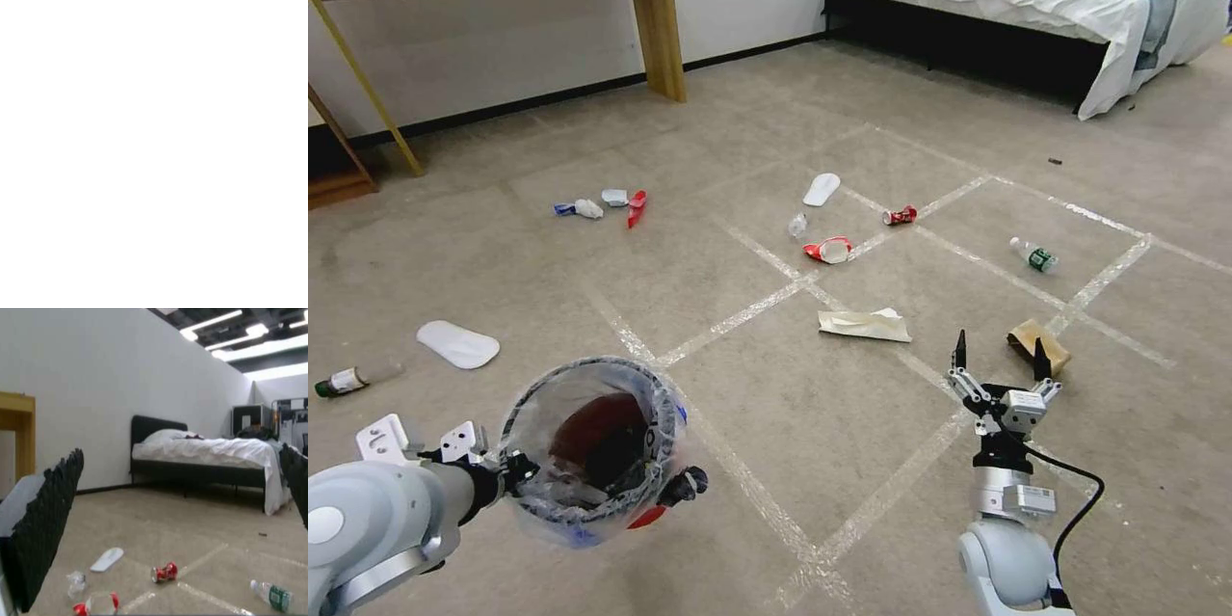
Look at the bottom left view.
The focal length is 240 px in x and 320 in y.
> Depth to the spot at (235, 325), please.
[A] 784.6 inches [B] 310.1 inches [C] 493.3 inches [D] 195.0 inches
B
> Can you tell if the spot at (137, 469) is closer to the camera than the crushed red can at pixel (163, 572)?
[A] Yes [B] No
B
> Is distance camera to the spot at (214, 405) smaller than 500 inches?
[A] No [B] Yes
B
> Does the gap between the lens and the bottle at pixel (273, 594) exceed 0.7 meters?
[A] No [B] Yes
B
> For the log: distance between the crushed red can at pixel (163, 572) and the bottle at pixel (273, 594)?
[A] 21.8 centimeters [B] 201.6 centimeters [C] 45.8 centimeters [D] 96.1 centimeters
C
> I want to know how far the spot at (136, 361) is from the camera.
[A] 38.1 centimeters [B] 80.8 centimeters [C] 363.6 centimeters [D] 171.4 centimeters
C
